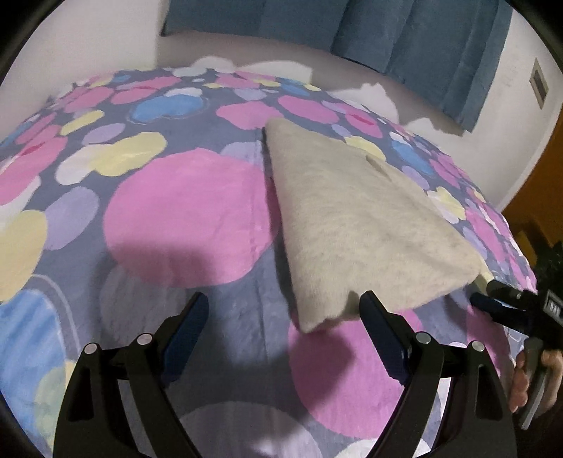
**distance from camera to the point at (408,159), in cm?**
40 cm

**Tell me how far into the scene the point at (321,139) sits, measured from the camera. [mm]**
234 mm

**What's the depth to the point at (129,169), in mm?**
170 mm

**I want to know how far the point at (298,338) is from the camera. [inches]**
4 in

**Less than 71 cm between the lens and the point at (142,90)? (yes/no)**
yes

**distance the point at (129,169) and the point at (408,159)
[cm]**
49 cm

